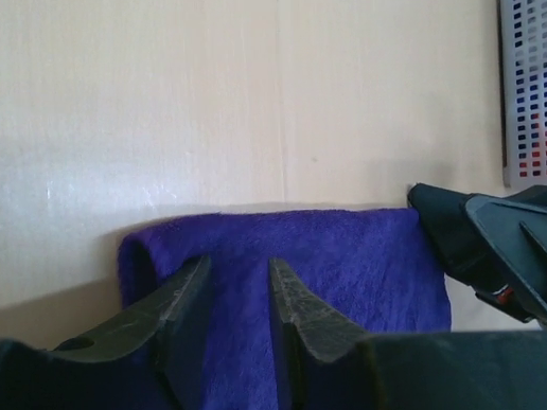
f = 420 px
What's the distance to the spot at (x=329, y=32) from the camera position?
232 millimeters

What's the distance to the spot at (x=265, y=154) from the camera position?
188 millimeters

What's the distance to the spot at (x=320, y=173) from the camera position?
220 millimeters

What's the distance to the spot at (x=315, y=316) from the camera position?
90 millimeters

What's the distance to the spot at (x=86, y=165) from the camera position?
126 millimeters

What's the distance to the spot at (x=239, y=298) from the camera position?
166 millimeters

